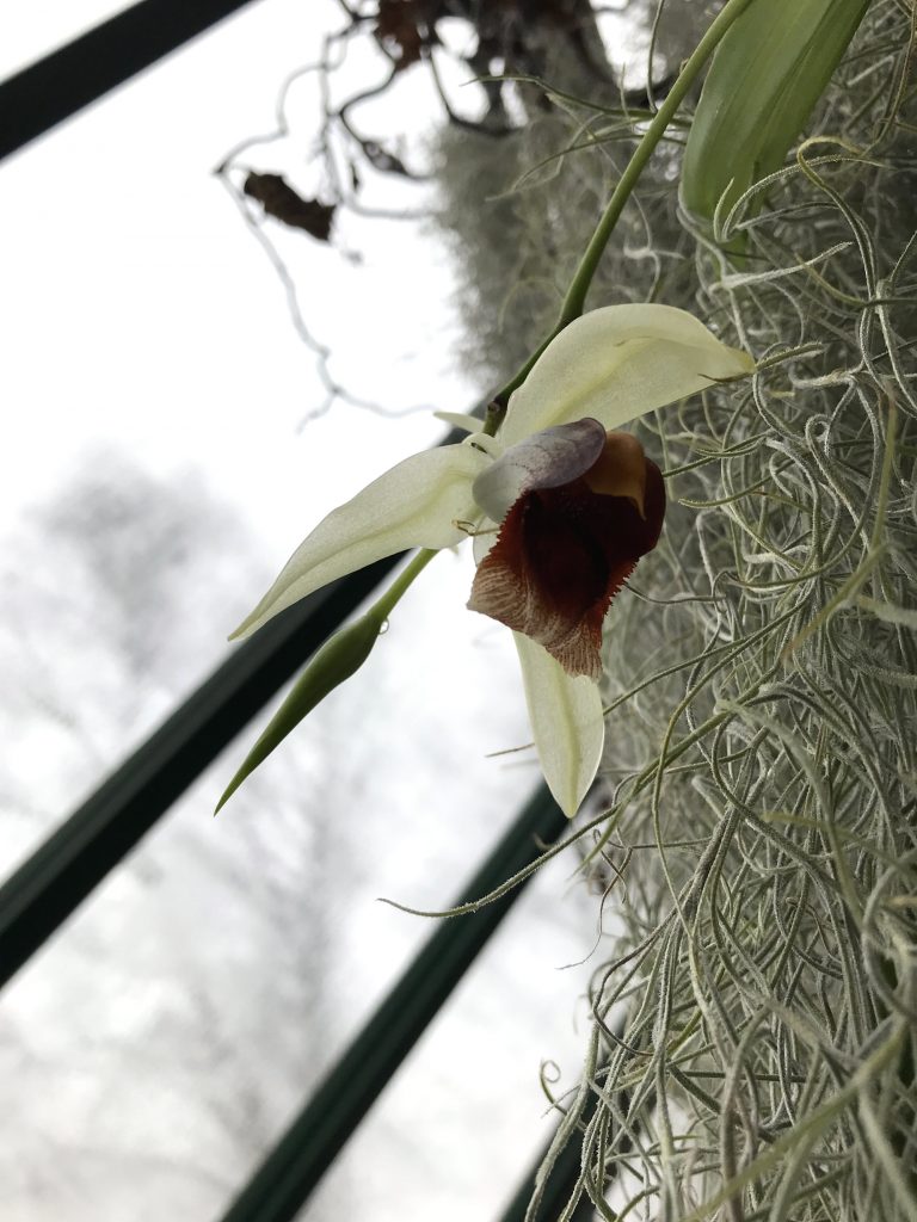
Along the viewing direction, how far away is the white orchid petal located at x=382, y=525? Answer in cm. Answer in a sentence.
The camera is separated from the white orchid petal located at x=382, y=525 by 20.0 cm.
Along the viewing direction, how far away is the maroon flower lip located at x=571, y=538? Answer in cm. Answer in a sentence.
The camera is separated from the maroon flower lip located at x=571, y=538 by 19.2 cm.
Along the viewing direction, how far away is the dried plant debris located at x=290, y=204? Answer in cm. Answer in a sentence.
The camera is separated from the dried plant debris located at x=290, y=204 by 35.1 cm.
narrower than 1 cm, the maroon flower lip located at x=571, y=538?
No
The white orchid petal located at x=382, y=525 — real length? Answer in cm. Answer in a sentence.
The estimate for the length of the white orchid petal located at x=382, y=525 is 4.1 cm.
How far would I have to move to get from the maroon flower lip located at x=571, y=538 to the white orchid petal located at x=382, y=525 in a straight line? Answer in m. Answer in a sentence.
Taking depth into account, the maroon flower lip located at x=571, y=538 and the white orchid petal located at x=382, y=525 are 0.026 m apart.
